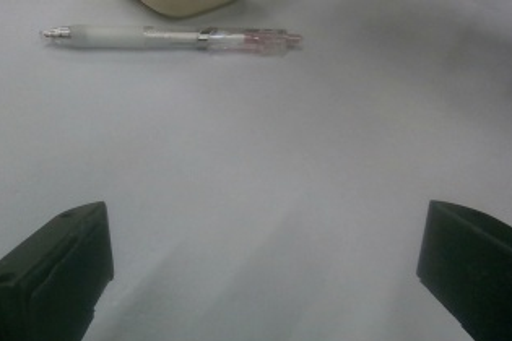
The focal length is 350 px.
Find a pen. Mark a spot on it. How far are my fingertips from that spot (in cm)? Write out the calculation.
Where the fingertips would meet: at (261, 218), depth ≈ 11.4 cm
Pen: at (260, 41), depth ≈ 21.5 cm
Forward = object depth - fingertip depth = 21.5 - 11.4 = 10.1 cm
Right of the fingertips ≈ 0.9 cm
Down from the fingertips ≈ -10.1 cm
Total distance = √(forward² + right² + down²) = √(10.1² + 0.9² + (-10.1)²) = 14.3 cm
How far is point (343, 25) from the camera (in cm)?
25.1
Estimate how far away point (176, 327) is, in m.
0.119
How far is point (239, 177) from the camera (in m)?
0.159
